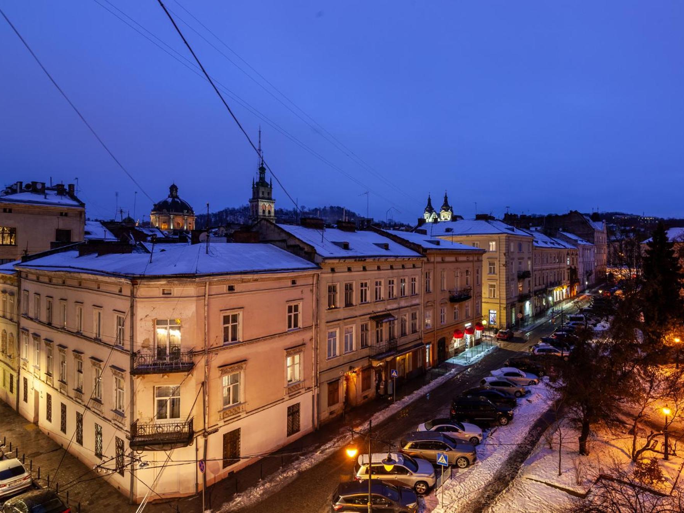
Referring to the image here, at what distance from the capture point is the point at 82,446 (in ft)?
70.1

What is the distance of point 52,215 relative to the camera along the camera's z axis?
4169cm

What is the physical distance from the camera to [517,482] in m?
17.7

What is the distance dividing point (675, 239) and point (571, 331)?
2428 centimetres

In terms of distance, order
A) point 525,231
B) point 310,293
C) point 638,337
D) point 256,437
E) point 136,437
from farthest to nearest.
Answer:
point 525,231 > point 638,337 > point 310,293 > point 256,437 > point 136,437

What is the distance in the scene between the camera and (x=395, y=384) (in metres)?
29.0

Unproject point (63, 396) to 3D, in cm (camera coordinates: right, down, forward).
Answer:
(-1526, 768, 2275)

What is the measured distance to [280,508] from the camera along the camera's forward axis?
16.8m

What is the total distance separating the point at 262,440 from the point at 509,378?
19197 millimetres

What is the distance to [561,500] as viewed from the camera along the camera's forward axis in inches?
632

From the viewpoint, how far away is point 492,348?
41387 mm

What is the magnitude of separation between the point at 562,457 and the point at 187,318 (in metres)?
19.1

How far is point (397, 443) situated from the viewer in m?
21.9

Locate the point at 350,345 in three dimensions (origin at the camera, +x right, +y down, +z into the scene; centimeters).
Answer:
(60, 594, 2696)

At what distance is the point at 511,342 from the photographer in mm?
43487

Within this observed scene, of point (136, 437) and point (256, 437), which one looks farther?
point (256, 437)

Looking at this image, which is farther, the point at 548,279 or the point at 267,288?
the point at 548,279

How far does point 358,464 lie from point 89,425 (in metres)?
13.6

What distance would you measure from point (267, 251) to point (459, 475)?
51.5 feet

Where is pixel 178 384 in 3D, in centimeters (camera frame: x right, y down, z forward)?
(-712, 559, 1790)

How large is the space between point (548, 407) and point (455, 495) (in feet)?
40.6

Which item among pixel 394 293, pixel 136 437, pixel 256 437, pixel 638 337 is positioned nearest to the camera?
pixel 136 437
